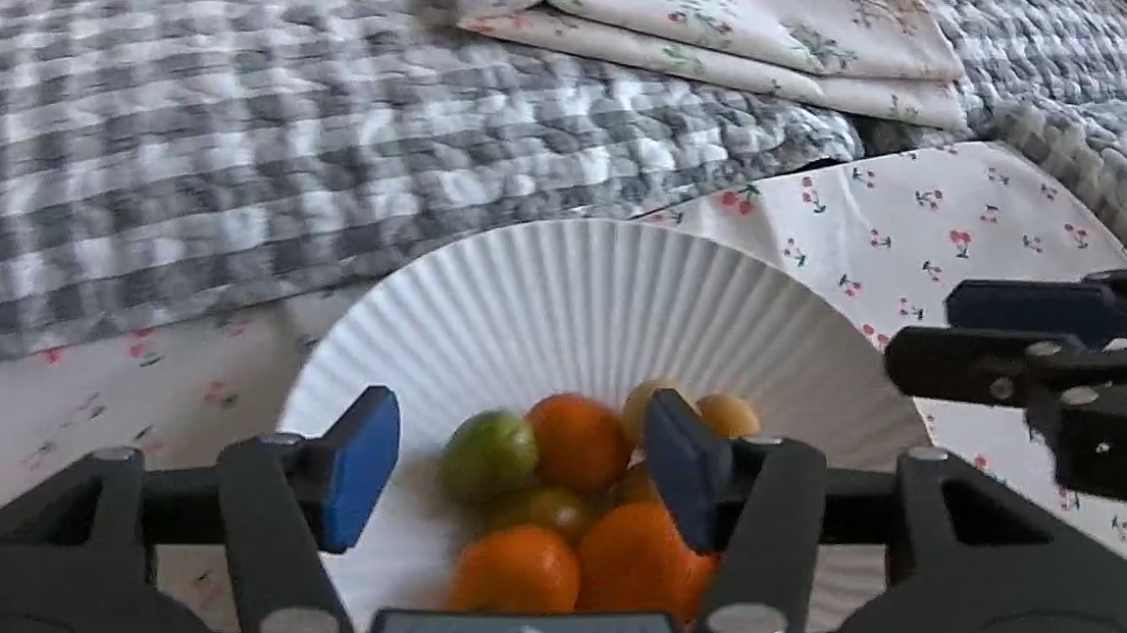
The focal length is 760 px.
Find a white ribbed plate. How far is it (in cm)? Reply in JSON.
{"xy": [593, 283], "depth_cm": 28.1}
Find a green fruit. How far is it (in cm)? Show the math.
Location: (490, 452)
Opposite edges: (438, 479), (535, 437)
Size in pixels = sqrt((535 - 438)**2 + (479 - 437)**2) = 106 px
True size ~ 3.2 cm
Depth = focal length * true size / size in pixels = 760 * 3.2 / 106 = 22.9 cm
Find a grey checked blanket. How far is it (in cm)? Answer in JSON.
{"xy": [124, 71], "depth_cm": 30.0}
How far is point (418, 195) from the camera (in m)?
0.308
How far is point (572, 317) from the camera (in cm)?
27.5
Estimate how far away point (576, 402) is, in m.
0.238
